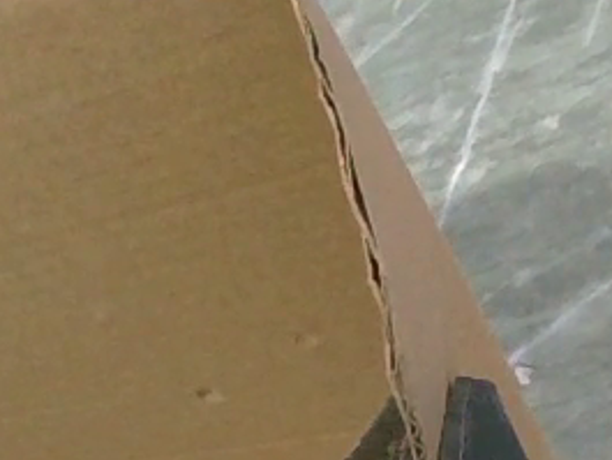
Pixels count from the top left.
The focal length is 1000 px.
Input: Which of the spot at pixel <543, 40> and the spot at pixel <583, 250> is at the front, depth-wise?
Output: the spot at pixel <583, 250>
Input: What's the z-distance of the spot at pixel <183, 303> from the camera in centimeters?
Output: approx. 17 centimetres
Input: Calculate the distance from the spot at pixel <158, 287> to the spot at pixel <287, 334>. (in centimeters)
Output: approx. 2 centimetres
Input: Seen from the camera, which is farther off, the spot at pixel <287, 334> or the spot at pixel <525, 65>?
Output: the spot at pixel <525, 65>
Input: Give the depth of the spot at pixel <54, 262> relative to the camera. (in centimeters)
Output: approx. 16 centimetres
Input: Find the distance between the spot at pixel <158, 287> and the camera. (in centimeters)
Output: approx. 16 centimetres
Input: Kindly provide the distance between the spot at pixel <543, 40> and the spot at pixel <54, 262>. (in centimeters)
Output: approx. 34 centimetres
